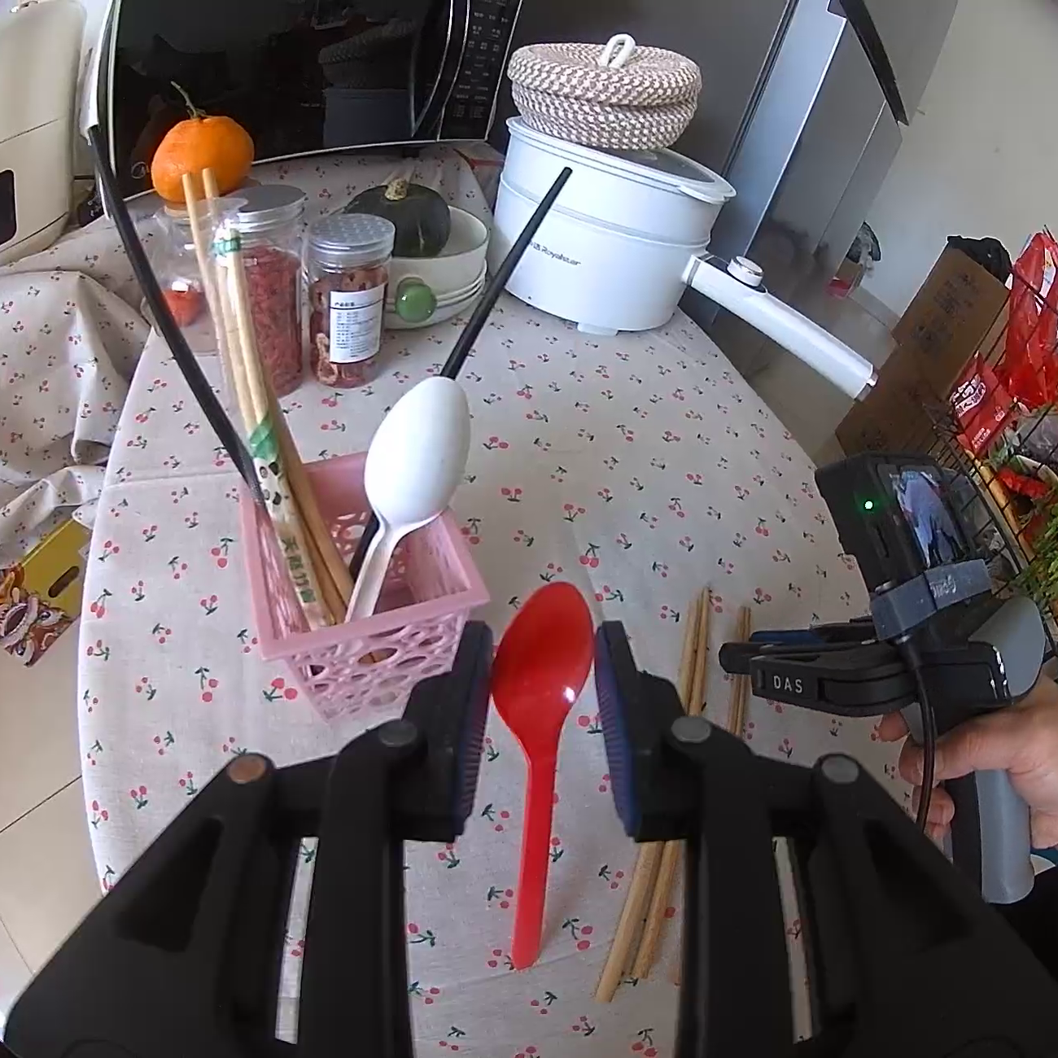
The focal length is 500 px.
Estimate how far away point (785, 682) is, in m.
0.179
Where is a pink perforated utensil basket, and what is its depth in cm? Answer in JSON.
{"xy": [357, 666], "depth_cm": 17.0}
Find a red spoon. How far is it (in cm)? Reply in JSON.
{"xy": [547, 648], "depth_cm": 12.3}
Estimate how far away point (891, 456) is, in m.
0.170
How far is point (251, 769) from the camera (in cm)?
6.3
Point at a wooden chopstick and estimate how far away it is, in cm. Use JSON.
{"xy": [651, 854], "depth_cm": 19.5}
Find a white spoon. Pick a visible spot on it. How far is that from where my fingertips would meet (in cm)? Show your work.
Where the fingertips would meet: at (540, 642), depth ≈ 13.1 cm
White spoon: at (416, 461), depth ≈ 15.5 cm
Forward = object depth − fingertip depth = 15.5 − 13.1 = 2.4 cm
Right of the fingertips ≈ -3.9 cm
Down from the fingertips ≈ -5.1 cm
Total distance = √(forward² + right² + down²) = √(2.4² + (-3.9)² + (-5.1)²) = 6.9 cm
